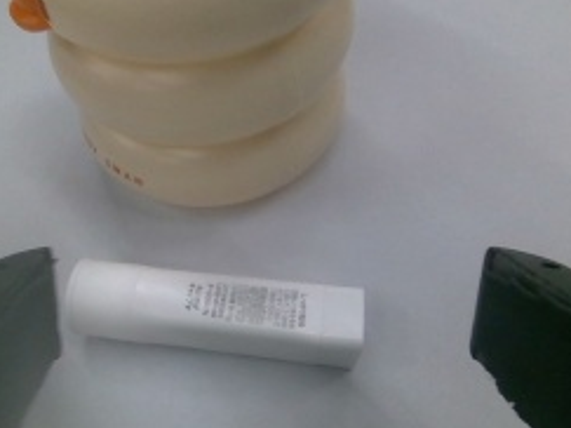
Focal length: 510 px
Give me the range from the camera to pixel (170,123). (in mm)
~149 mm
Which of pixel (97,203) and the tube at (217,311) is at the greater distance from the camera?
pixel (97,203)
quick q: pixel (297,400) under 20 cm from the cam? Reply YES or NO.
YES
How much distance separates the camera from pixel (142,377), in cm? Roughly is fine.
~15 cm
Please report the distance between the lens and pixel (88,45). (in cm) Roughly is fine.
~13 cm
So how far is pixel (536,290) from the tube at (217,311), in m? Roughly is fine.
~0.08 m
